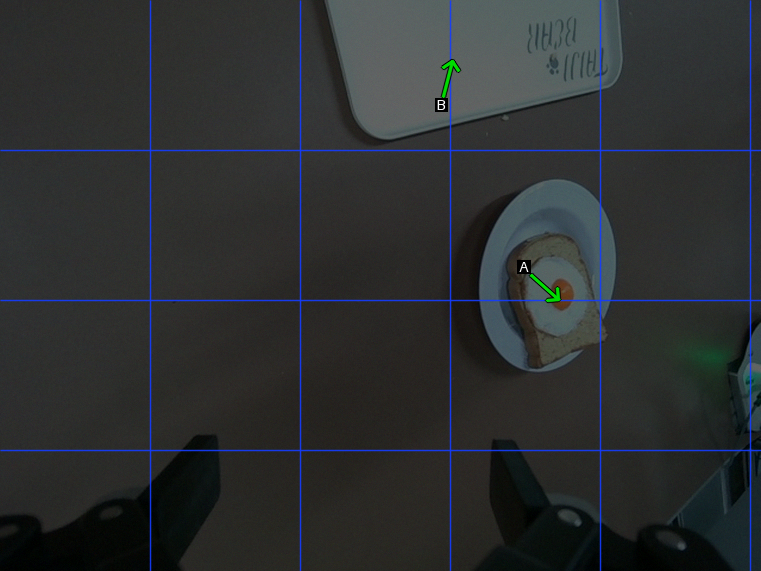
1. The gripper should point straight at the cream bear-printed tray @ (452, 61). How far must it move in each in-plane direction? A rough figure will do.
The offset is 78mm right and 264mm up.
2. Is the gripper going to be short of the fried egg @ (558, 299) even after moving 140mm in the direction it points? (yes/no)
Yes.
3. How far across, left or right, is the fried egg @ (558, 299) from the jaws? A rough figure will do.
Just about 203mm right.
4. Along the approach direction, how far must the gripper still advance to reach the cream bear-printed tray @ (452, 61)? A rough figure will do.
About 318mm.
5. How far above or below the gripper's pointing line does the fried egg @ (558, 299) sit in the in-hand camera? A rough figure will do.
22mm up relative to the gripper axis.
